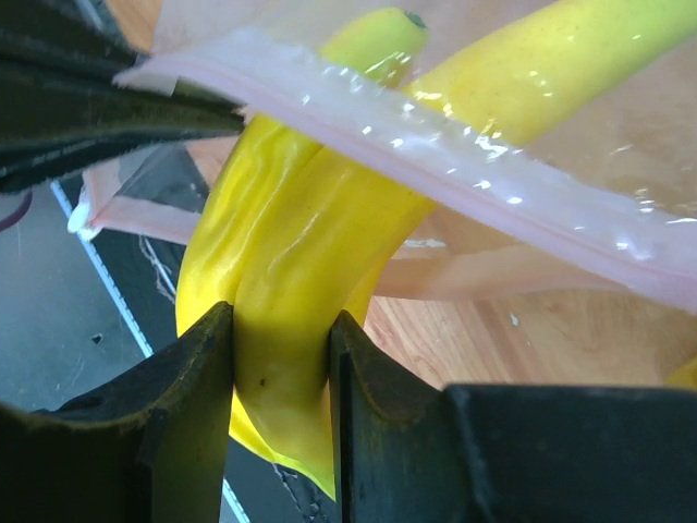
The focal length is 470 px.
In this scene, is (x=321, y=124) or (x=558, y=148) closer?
(x=321, y=124)

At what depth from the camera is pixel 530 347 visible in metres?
0.279

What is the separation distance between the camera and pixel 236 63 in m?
0.091

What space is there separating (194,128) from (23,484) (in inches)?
4.03

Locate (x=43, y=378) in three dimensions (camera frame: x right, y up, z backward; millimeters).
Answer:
(-301, -116, -431)

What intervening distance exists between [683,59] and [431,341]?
0.620 ft

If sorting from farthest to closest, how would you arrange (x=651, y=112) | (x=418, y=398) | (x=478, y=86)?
(x=651, y=112)
(x=478, y=86)
(x=418, y=398)

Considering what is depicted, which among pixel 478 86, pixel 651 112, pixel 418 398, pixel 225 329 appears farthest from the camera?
pixel 651 112

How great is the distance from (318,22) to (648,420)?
0.291 metres

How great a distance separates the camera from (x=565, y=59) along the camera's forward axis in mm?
100

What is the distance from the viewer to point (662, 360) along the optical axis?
259mm

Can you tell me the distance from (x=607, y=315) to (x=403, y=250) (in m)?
0.114

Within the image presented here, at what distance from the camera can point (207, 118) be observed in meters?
0.127

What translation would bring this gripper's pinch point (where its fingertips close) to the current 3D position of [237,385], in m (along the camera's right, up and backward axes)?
(-0.010, -0.018, 0.019)

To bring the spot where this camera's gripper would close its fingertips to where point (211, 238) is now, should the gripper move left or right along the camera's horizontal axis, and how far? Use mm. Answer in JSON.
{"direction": "left", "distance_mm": 20}

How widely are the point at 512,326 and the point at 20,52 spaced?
263mm

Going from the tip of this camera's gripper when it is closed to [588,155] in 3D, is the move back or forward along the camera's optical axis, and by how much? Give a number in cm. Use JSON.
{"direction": "forward", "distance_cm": 10.2}

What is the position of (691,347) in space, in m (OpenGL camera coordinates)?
(0.172, -0.043, -0.253)

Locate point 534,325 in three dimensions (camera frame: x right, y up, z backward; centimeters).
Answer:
(10.4, -3.6, -27.6)

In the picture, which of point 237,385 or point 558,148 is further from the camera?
point 558,148

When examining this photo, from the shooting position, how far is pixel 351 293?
12.1 centimetres

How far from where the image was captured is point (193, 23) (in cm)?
30.7

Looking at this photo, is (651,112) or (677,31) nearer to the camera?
(677,31)

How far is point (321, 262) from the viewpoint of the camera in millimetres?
111

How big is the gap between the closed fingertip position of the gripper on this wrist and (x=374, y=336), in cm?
16.9

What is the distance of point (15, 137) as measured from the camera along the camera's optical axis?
0.282ft
